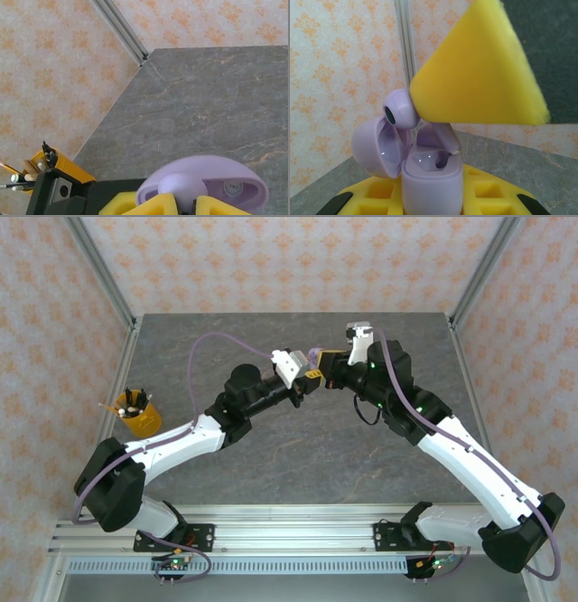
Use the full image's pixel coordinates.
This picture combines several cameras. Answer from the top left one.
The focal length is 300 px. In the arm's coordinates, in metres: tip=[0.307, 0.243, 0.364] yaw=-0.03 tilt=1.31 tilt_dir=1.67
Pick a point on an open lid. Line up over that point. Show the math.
Open lid: at (237, 186)
Where the gripper would land: (190, 211)
Gap right in the image: about 0.012 m
Gap up in the image: about 0.013 m
Image right, in the arm's axes = (cos(yaw), sin(yaw)) = (cos(-0.03), sin(-0.03)) = (1.000, -0.030)
Image up, in the arm's axes = (-sin(yaw), cos(yaw)) = (0.030, 1.000)
Move = gap right * image right + gap up * image up = 0.012 * (1.000, -0.030) + 0.013 * (0.030, 1.000) = (0.012, 0.013) m
Goal = tip + move = (0.307, 0.243) + (0.012, 0.013) = (0.319, 0.256) m
Length of the move = sqrt(0.012^2 + 0.013^2) = 0.018 m
Lined up before moving (within 0.02 m)? 0.018 < 0.02, so yes
